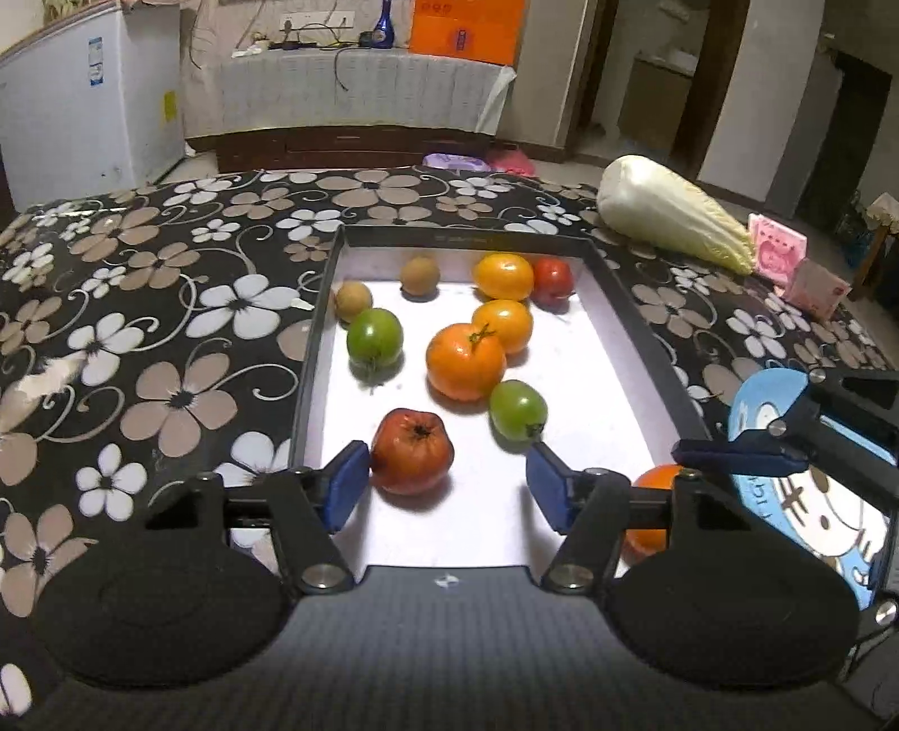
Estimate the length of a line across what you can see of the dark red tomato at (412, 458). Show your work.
True size ≈ 3.5 cm
Endpoints: (409, 496), (416, 410)
Size in pixels = sqrt((416 - 409)^2 + (496 - 410)^2) = 86 px
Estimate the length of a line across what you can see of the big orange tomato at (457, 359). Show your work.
True size ≈ 3.8 cm
Endpoints: (428, 346), (501, 380)
Size in pixels = sqrt((501 - 428)^2 + (380 - 346)^2) = 81 px
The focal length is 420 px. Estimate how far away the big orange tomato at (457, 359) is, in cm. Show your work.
Depth = focal length * true size / size in pixels = 420 * 3.8 / 81 = 19.7 cm
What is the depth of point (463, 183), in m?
0.440
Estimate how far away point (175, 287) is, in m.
0.256
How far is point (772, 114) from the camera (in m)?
1.878
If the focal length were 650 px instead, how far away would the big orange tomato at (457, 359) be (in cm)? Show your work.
Depth = focal length * true size / size in pixels = 650 * 3.8 / 81 = 30.5 cm
